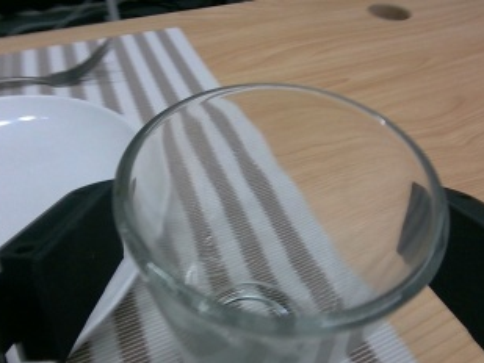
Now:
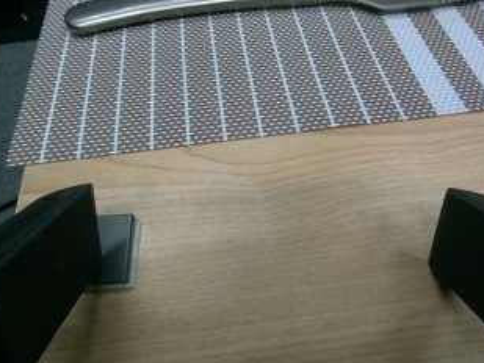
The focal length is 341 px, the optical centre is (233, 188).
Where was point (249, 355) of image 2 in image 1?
out of view
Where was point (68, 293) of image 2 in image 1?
on the gripper
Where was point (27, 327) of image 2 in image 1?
on the gripper
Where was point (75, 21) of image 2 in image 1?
out of view
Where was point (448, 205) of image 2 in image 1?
on the gripper
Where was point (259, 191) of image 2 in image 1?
out of view
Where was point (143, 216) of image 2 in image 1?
out of view
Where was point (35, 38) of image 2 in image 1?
out of view
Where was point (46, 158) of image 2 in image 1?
out of view
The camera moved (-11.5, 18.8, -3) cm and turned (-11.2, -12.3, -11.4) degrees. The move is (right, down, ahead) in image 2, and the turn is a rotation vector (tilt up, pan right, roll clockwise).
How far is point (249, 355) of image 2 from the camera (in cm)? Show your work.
In image 1: out of view, so can't triangulate
Depth ≈ 8.5 cm
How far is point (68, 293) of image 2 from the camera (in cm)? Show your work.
In image 1: it moves with the camera, so can't triangulate
Depth ≈ 7.1 cm
